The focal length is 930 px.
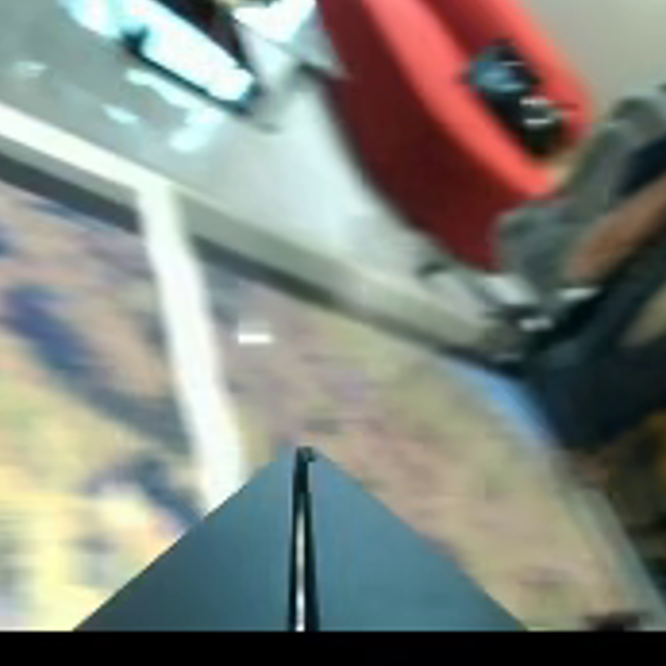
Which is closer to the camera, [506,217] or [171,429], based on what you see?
[171,429]

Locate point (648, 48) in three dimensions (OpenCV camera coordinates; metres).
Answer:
(1.664, -1.508, 4.985)

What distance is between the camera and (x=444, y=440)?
1026mm

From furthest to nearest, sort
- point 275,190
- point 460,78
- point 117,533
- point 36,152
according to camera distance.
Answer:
point 460,78
point 275,190
point 36,152
point 117,533

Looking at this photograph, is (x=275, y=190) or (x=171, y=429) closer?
(x=171, y=429)

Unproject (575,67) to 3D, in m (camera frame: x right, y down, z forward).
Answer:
(1.335, -1.469, 5.181)

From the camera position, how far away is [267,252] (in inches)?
41.56

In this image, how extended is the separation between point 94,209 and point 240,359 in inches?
7.91

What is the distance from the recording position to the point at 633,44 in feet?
16.466

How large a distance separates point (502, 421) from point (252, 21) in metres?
2.530

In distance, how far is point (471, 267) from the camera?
4222 mm

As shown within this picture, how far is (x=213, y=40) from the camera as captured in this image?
3.394 meters

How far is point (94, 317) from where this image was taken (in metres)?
0.760

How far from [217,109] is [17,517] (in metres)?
3.030

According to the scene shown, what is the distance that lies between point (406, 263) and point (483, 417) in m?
2.545

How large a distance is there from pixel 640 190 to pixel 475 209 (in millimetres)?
2585

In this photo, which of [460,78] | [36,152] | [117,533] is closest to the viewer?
[117,533]

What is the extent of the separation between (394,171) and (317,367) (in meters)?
3.274

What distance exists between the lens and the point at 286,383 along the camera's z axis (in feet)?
2.927

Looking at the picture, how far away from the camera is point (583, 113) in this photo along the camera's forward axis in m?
5.136

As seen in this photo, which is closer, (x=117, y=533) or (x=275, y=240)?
(x=117, y=533)

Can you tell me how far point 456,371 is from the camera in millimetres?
1181

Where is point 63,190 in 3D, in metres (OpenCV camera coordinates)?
(-0.254, -0.135, 0.858)
